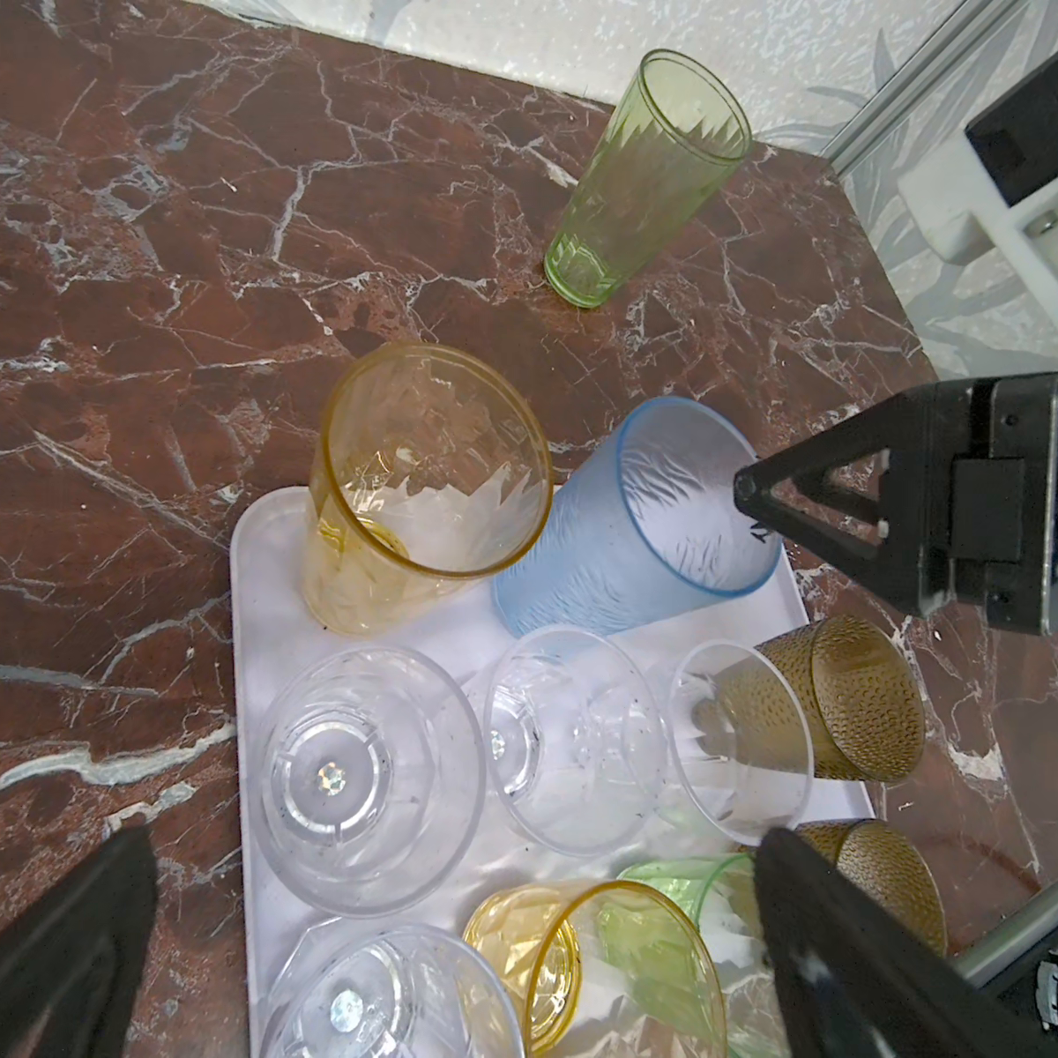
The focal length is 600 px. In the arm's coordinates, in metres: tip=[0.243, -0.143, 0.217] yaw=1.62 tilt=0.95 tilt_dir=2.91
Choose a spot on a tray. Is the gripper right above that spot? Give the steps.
Tray: at (461, 633)
Spot straight below the gripper: (291, 839)
Offset right in the image: about 0.083 m
Offset up in the image: about 0.095 m
Image right, in the arm's axes = (cos(yaw), sin(yaw)) = (cos(1.62), sin(1.62)) = (-0.049, 0.999)
Image up, in the arm's axes = (-sin(yaw), cos(yaw)) = (-0.999, -0.049)
Move = offset right * image right + offset up * image up = 0.083 * (-0.049, 0.999) + 0.095 * (-0.999, -0.049) = (-0.099, 0.078) m
New position = tip + move = (0.243, -0.143) + (-0.099, 0.078) = (0.144, -0.065) m
Distance to move = sqrt((-0.099)^2 + 0.078^2) = 0.126 m
Lined up (within 0.02 m)? 0.126 >= 0.02, so no
